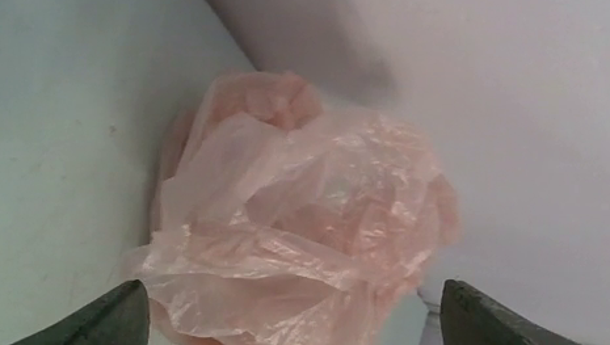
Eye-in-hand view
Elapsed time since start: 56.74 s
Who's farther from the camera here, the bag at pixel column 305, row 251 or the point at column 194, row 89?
point at column 194, row 89

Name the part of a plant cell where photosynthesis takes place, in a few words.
The chloroplast

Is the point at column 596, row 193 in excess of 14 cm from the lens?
yes

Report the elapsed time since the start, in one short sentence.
The elapsed time is 56.74 s.

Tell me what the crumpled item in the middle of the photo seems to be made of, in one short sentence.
It seems to be made of thin, translucent plastic.

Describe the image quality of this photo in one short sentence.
The photo is rather soft and lacks fine detail.

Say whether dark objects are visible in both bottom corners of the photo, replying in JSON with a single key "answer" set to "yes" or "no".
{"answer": "yes"}

